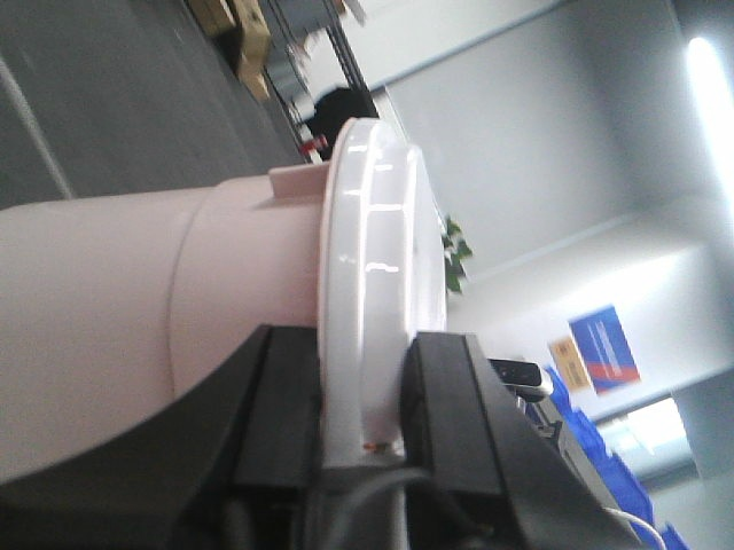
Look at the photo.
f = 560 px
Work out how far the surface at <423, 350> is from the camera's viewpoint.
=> 0.109 metres
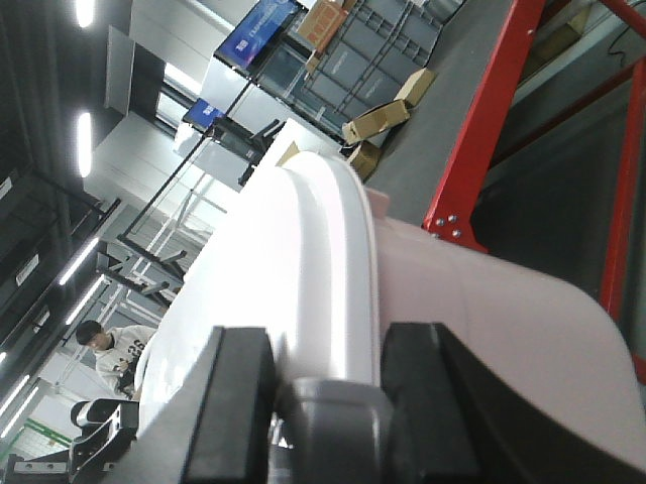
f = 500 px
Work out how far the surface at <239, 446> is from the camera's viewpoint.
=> 0.073 metres
